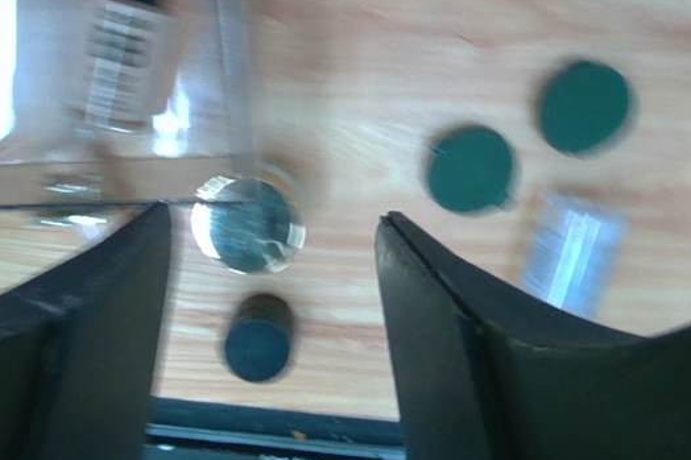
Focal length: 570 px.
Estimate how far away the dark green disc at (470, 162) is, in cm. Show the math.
True span ≈ 5.0 cm
Endpoints: (470, 128), (470, 212)
Span in the image = 212 - 128 = 84 px
Depth = focal length × true span / span in the image = 570 × 5.0 / 84 = 33.9 cm
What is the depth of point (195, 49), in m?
0.335
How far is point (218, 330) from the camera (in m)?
0.376
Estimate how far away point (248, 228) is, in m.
0.307
